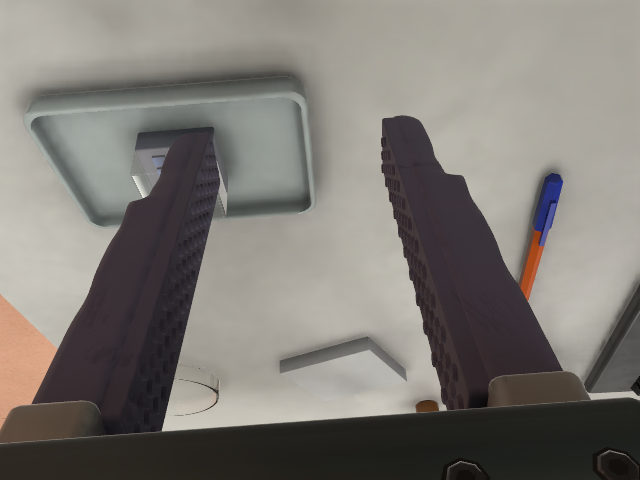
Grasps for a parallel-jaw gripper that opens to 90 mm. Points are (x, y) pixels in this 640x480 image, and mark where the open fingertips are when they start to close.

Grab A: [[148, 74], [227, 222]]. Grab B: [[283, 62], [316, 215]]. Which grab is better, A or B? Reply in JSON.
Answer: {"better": "A", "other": "off_balance"}

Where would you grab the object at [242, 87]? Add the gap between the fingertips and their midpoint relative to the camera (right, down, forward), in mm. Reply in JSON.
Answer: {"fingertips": [[155, 72], [207, 223]], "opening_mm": 90, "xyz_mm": [-58, -35, 244]}

